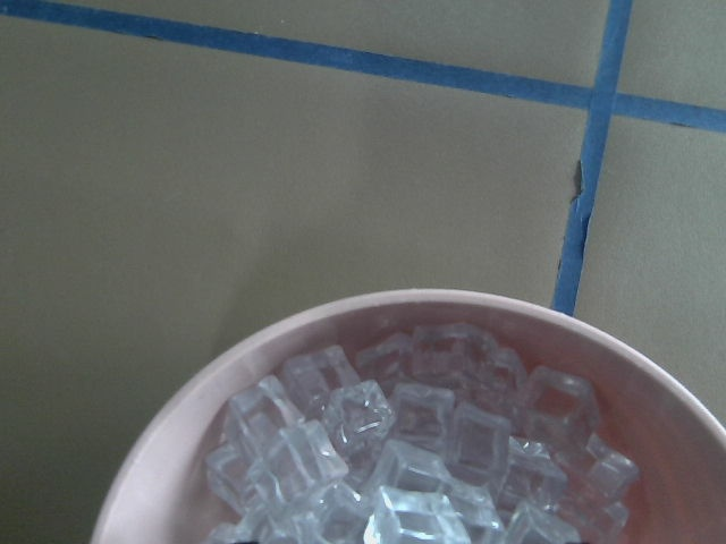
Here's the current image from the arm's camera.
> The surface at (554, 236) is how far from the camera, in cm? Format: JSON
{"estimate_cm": 24.0}
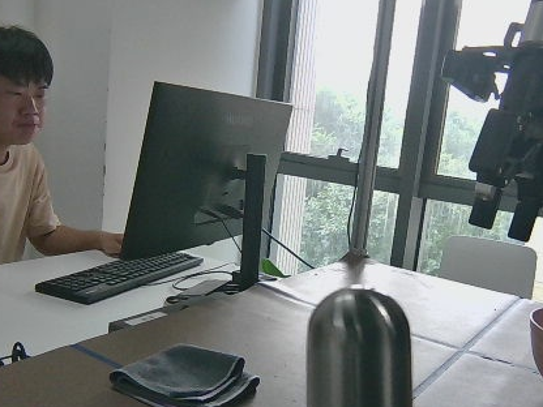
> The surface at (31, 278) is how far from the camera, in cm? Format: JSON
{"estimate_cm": 141.3}
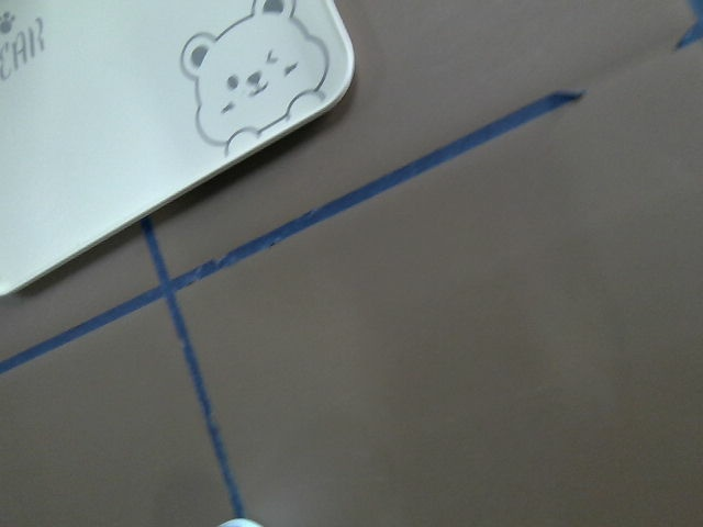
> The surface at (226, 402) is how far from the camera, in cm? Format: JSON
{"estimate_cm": 38.1}
